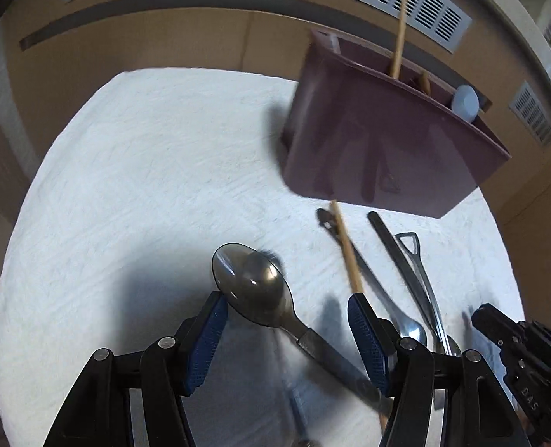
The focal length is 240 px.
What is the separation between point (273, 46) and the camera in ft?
0.825

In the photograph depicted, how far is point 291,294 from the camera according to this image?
133 millimetres

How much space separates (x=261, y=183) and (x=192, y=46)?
24.2cm

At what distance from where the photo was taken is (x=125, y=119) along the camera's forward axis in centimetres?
17.8

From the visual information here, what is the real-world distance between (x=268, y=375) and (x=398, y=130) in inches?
6.04

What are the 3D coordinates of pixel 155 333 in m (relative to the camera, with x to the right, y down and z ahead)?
(-0.064, 0.057, 0.104)

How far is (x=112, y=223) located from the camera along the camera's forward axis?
12.9 cm

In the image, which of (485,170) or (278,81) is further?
(278,81)

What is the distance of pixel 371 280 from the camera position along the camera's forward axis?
0.489 feet

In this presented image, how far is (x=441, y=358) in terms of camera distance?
0.062 meters

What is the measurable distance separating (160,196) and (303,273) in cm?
10.7

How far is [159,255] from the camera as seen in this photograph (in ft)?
0.417

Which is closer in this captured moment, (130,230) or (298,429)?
(298,429)

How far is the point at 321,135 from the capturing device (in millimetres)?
128

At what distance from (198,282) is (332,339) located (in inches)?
3.24

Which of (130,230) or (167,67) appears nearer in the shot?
(130,230)

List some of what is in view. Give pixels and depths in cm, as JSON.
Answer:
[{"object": "big spoon", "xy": [252, 286], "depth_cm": 11.8}]

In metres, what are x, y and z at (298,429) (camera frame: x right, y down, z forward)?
(0.011, 0.108, 0.091)
